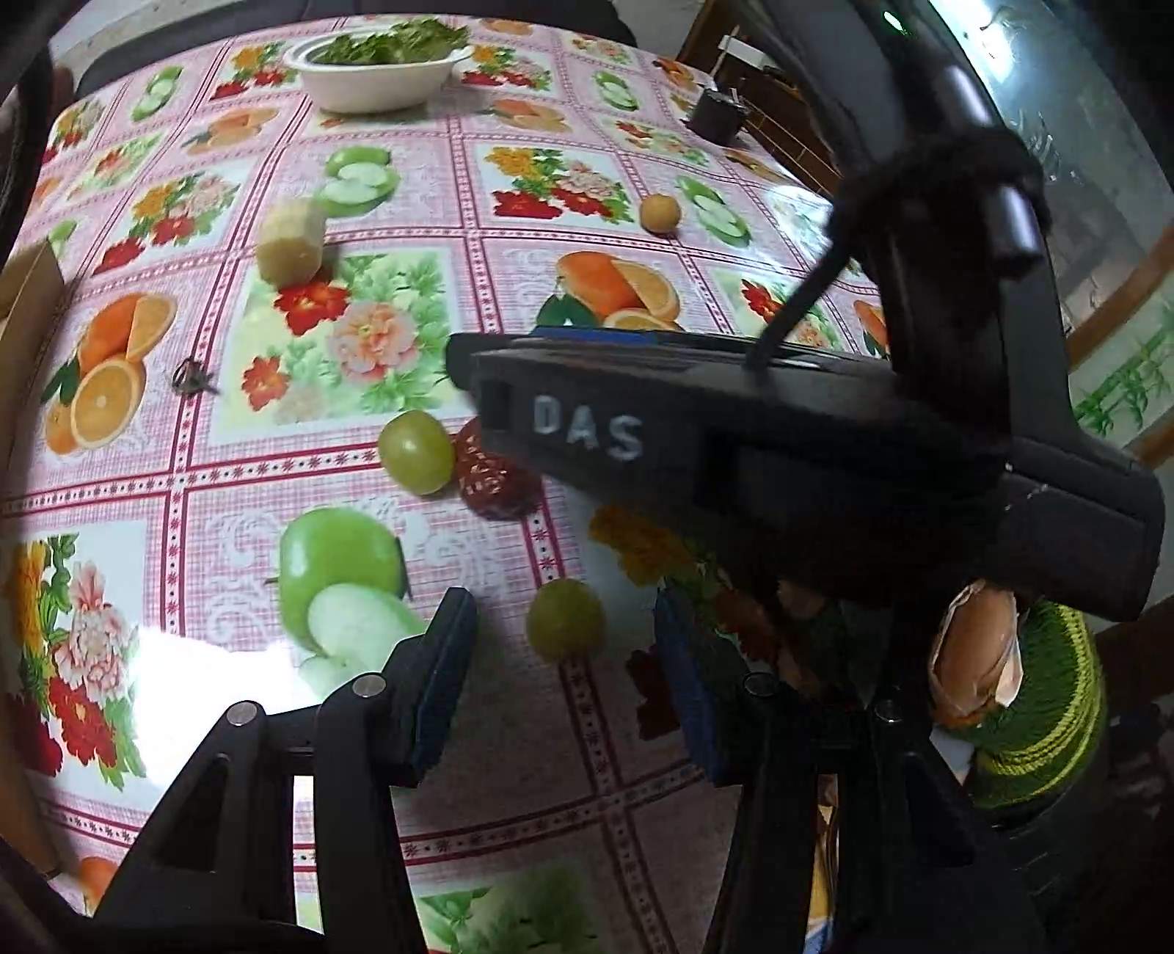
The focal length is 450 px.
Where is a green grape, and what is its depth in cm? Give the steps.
Pixel: (417, 455)
Edges: (395, 418), (439, 489)
Size in pixels = √((439 − 395)² + (489 − 418)²) = 84 px
Actual size ≈ 2.5 cm
Depth = focal length × actual size / size in pixels = 450 × 2.5 / 84 = 13.4 cm
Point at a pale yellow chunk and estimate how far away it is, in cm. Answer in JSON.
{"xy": [295, 223], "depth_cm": 13.6}
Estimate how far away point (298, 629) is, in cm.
10.8
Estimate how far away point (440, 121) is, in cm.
24.3
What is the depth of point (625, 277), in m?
0.212
